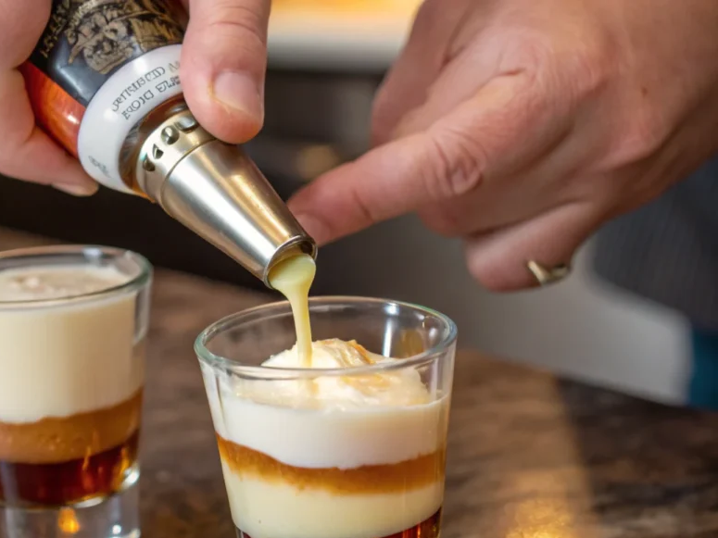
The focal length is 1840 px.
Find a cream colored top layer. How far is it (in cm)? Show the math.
Pixel: (332, 411)
Edge pixels: (212, 409), (446, 416)
Span in the image = sqrt((446 - 212)^2 + (416 - 409)^2) = 234 px
True span: about 4.4 cm
Depth = focal length * true span / span in the image = 1840 * 4.4 / 234 = 34.6 cm
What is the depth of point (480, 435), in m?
0.478
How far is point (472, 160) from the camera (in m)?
0.410
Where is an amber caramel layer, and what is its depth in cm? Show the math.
Pixel: (334, 476)
Edge pixels: (225, 465), (443, 478)
Span in the image = sqrt((443 - 225)^2 + (478 - 465)^2) = 218 px
True span: about 4.2 cm
Depth = focal length * true span / span in the image = 1840 * 4.2 / 218 = 35.4 cm
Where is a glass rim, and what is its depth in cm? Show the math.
Pixel: (318, 371)
Edge pixels: (195, 345), (456, 333)
Span in the image = sqrt((456 - 195)^2 + (345 - 333)^2) = 261 px
True span: about 5.1 cm
Depth = focal length * true span / span in the image = 1840 * 5.1 / 261 = 36.0 cm
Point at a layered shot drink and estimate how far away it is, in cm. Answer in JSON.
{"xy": [333, 478], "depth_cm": 34.8}
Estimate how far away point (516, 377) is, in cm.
52.0
